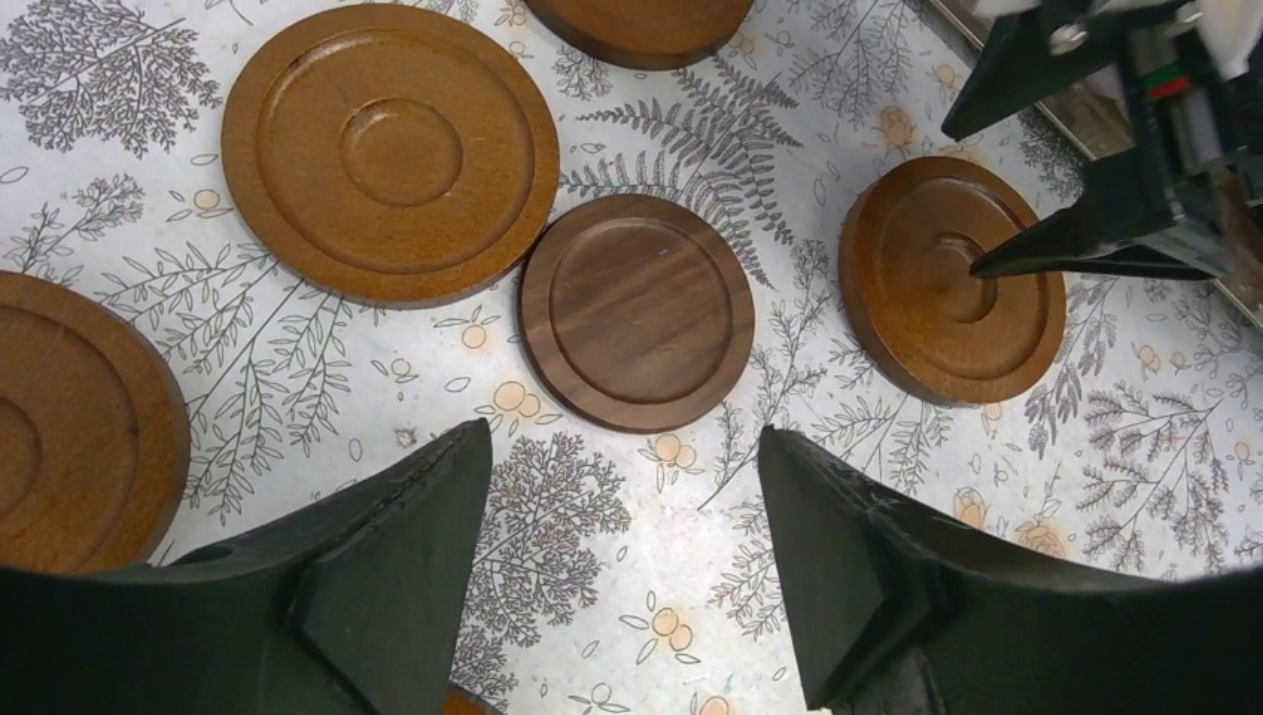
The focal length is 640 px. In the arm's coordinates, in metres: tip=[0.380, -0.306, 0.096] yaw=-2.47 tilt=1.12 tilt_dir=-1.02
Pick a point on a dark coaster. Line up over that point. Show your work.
Dark coaster: pixel (638, 332)
Spot straight below the gripper: (569, 468)
Error right in the image ≈ 0.023 m
Error up in the image ≈ 0.050 m
Image right, in the arm's axes = (cos(yaw), sin(yaw)) = (cos(-2.47), sin(-2.47)) = (-0.783, -0.622)
Image up, in the arm's axes = (-sin(yaw), cos(yaw)) = (0.622, -0.783)
Move = error right · image right + error up · image up = 0.023 · (-0.783, -0.622) + 0.050 · (0.622, -0.783) = (0.013, -0.053) m
Goal = tip + move = (0.380, -0.306) + (0.013, -0.053) = (0.393, -0.359) m
Length of the move = √(0.013² + (-0.053)²) = 0.055 m
Lined up before moving (within 0.02 m)? 0.055 ≥ 0.02, so no
